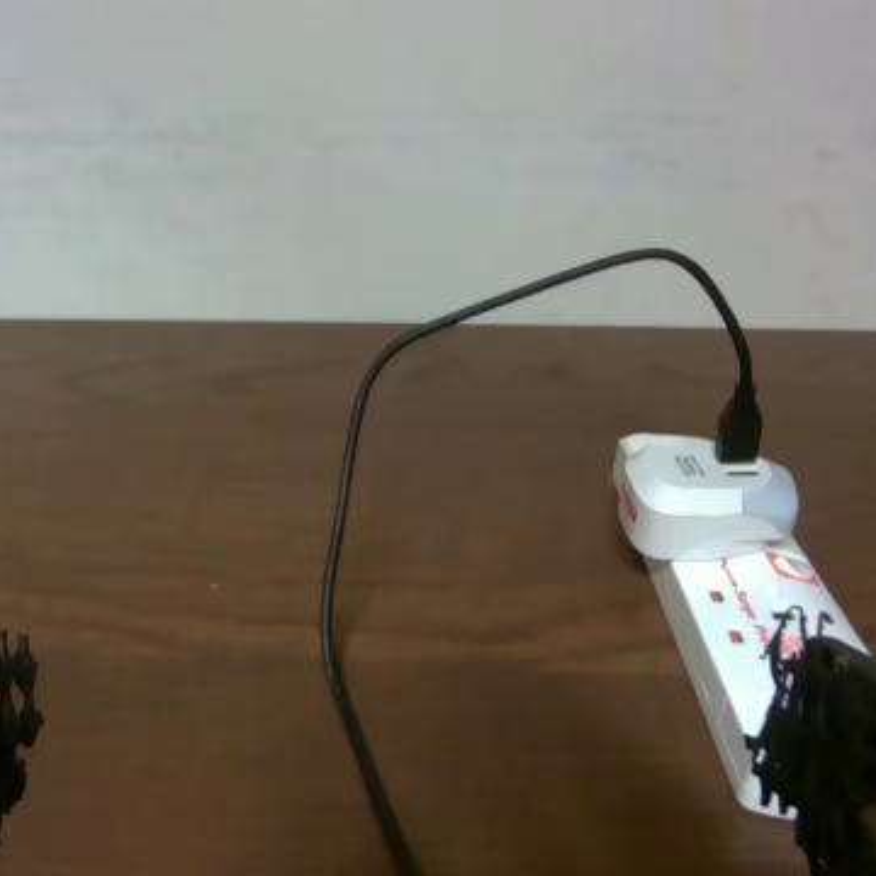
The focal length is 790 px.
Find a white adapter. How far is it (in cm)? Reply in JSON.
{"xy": [709, 512], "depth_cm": 32.5}
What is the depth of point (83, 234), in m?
0.601
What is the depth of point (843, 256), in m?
0.579
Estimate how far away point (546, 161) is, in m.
0.557
